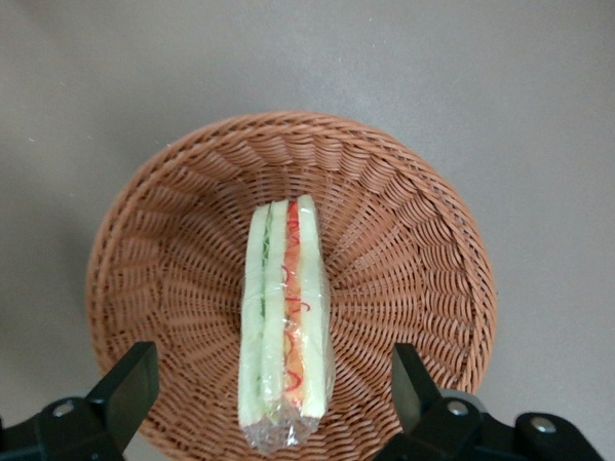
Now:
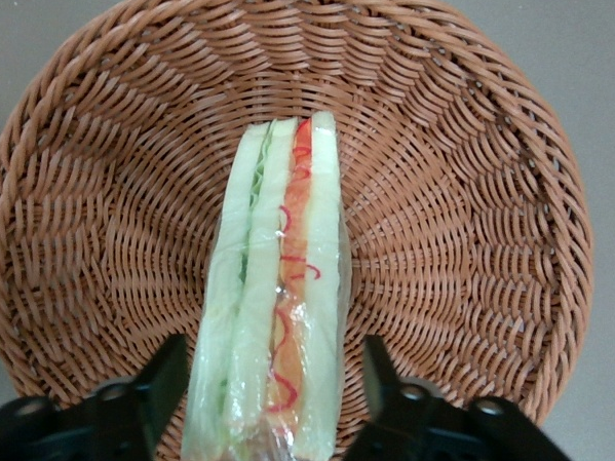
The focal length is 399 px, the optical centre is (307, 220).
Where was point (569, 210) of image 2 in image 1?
[472, 247]
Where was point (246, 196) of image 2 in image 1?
[260, 260]
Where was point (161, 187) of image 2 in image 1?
[199, 251]
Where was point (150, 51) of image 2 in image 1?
[188, 170]
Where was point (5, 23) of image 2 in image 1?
[84, 150]
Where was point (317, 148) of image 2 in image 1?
[302, 223]
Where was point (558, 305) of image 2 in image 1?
[474, 310]
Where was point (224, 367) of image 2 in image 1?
[257, 368]
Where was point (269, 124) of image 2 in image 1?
[269, 205]
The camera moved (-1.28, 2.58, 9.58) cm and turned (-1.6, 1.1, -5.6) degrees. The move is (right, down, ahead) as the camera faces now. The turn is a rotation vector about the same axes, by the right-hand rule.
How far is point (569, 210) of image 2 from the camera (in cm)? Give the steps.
Match in image 1: (472, 247)
Lens distortion: small
Without the rotation = (472, 247) rotated by (1.6, -1.1, 5.6) degrees = (460, 251)
Disparity in x = 460 - 569 = -109 px
Pixels from centre = 460 - 307 = 153 px
Depth = (focal length · move right - pixels from centre · move ahead) / disparity = (399 · (-1.28) - 153 · 9.58) / (-109) = (-510.72 - 1465.74) / (-109) = -1976.46 / (-109) = 18.1 cm
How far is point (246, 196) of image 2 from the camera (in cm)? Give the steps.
Match in image 1: (260, 260)
Lens distortion: small
Without the rotation = (260, 260) rotated by (1.6, -1.1, 5.6) degrees = (249, 244)
Disparity in y = 244 - 196 = 48 px
Pixels from centre = 244 - 220 = 24 px
Depth = (focal length · move down - pixels from centre · move ahead) / disparity = (399 · 2.58 - 24 · 9.58) / 48 = (1029.42 - 229.92) / 48 = 799.5 / 48 = 16.7 cm
